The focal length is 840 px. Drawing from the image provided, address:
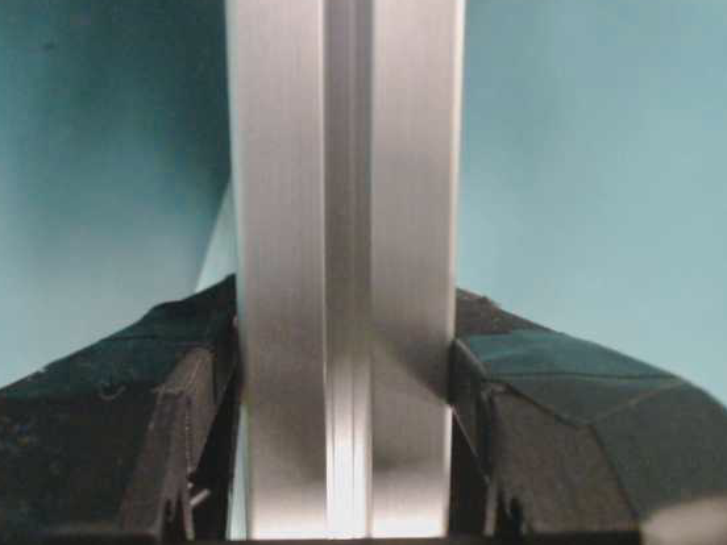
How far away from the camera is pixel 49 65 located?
175mm

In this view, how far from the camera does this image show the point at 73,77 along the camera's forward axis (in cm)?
17.6

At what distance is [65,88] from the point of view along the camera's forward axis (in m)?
0.176

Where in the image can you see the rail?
(345,242)

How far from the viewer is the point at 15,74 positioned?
174 mm
